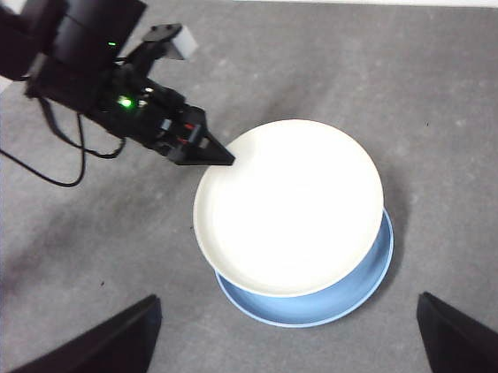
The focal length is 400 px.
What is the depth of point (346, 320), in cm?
40.4
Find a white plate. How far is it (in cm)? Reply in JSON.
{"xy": [287, 218], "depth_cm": 43.0}
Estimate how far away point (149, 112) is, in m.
0.360
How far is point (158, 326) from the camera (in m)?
0.123
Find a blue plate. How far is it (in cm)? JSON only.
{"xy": [318, 308], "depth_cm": 40.6}
